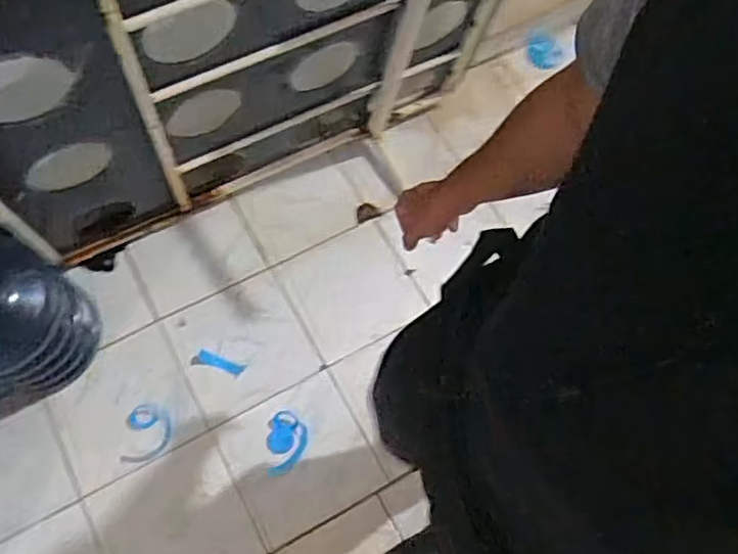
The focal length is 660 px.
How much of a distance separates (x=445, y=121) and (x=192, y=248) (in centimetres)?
76.2

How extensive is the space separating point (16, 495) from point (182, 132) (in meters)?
0.82

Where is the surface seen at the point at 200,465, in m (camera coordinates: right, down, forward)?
(-0.360, 0.404, 1.408)

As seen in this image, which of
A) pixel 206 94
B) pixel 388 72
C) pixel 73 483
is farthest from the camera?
pixel 388 72

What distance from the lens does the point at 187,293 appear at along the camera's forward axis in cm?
160.6

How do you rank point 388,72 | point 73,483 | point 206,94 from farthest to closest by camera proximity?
point 388,72 → point 73,483 → point 206,94

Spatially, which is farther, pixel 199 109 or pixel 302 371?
pixel 302 371

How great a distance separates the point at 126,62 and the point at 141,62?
0.03m

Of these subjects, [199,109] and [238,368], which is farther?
[238,368]

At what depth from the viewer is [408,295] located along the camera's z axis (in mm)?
1638

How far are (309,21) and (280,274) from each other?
634 millimetres

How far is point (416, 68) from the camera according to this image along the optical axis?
5.215 ft

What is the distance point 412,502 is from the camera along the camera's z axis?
1.40m

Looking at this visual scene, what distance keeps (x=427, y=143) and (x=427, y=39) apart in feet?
1.17

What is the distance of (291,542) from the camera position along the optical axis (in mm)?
1379

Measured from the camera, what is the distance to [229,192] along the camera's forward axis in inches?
64.83

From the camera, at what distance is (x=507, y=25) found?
6.241 ft

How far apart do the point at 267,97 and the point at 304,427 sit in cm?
71.6

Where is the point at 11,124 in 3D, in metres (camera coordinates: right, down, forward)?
(-0.563, -0.241, 1.037)

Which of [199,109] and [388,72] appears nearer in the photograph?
[199,109]

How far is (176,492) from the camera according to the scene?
138.5 centimetres

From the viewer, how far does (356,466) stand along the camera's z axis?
1.43 meters

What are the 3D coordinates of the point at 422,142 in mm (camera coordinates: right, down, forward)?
(147, -367, 1797)
